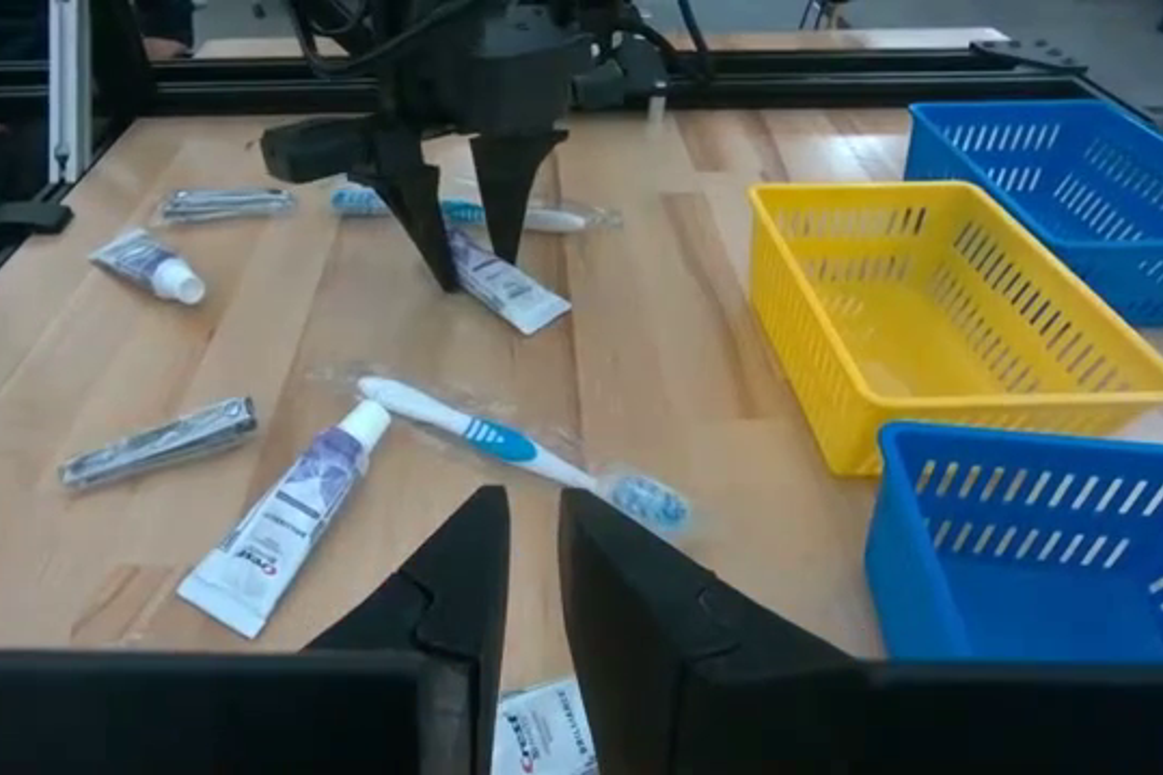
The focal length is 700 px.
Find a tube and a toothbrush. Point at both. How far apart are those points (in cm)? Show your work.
Tube: pixel (234, 586), depth: about 24.8 cm
Toothbrush: pixel (650, 504), depth: about 25.3 cm
Gap across the image: about 15.2 cm
Depth gap = 25.3 - 24.8 = 0.5 cm
Total distance = sqrt(gap across the image^2 + depth gap^2) = sqrt(15.2^2 + 0.5^2) = 15.2 cm
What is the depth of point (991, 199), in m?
0.32
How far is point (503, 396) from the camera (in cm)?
32.1
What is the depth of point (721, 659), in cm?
5.8
